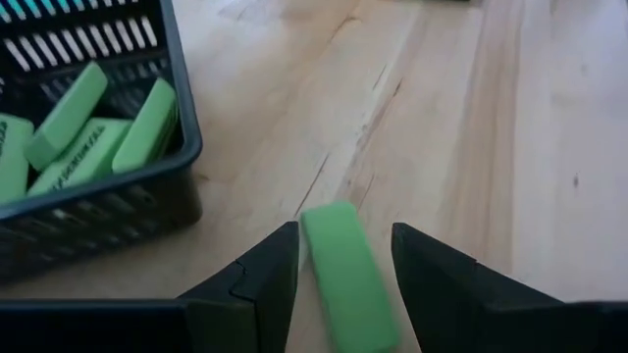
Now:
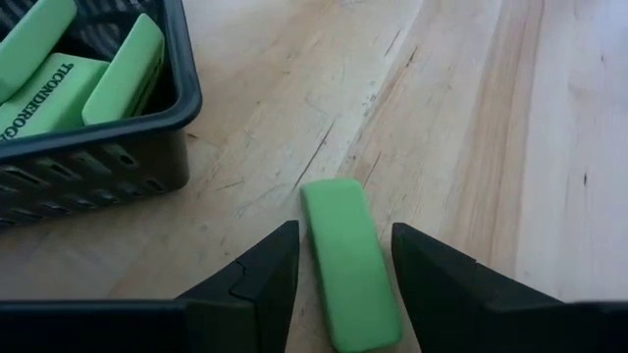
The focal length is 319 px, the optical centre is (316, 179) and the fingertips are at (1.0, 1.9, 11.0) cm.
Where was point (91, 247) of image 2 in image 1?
[121, 279]
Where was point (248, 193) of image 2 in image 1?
[255, 222]
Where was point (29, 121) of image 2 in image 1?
[71, 176]
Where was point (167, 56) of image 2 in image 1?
[178, 110]
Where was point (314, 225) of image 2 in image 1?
[313, 245]
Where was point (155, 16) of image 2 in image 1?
[169, 78]
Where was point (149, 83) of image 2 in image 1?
[166, 135]
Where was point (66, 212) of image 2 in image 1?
[100, 249]
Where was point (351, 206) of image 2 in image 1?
[347, 226]
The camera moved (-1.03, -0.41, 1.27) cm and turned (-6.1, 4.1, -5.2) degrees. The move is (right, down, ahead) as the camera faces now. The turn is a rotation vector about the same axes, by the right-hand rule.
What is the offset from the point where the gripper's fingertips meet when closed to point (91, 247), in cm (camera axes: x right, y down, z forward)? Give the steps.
Same point in image 1: (121, 279)
Lens distortion: small
Corrected for the turn = (121, 279) rotated by (6.1, -4.1, 5.2) degrees = (87, 227)
Disparity in y = 227 - 247 = -20 px
Pixels from centre = 227 - 179 = 48 px
Depth = (focal length · move down - pixels from centre · move ahead) / disparity = (319 · (-0.41) - 48 · 1.27) / (-20) = (-130.79 - 60.96) / (-20) = -191.75 / (-20) = 9.6 cm
Right of the camera = (x - centre x) · depth / focal length = (91 - 316) · 9.6 / 319 = -6.8 cm
Down from the camera = (y - centre y) · depth / focal length = (247 - 179) · 9.6 / 319 = 2.0 cm
Offset = (right, down, depth) - fingertips = (-6.8, 2.0, 9.6) - (1.0, 1.9, 11.0) = (-7.8, 0.1, -1.4) cm
Would closing now pinch that exact spot? no
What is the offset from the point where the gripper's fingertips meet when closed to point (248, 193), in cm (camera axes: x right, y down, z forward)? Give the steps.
Same point in image 1: (255, 222)
Lens distortion: small
Corrected for the turn = (255, 222) rotated by (6.1, -4.1, 5.2) degrees = (229, 181)
Disparity in x = 229 - 248 = -19 px
Pixels from centre = 229 - 316 = -87 px
Depth = (focal length · move right - pixels from centre · move ahead) / disparity = (319 · (-1.03) - (-87) · 1.27) / (-19) = (-328.57 - (-110.49)) / (-19) = -218.08 / (-19) = 11.5 cm
Right of the camera = (x - centre x) · depth / focal length = (248 - 316) · 11.5 / 319 = -2.5 cm
Down from the camera = (y - centre y) · depth / focal length = (193 - 179) · 11.5 / 319 = 0.5 cm
Offset = (right, down, depth) - fingertips = (-2.5, 0.5, 11.5) - (1.0, 1.9, 11.0) = (-3.5, -1.4, 0.5) cm
Would closing now pinch that exact spot? maybe
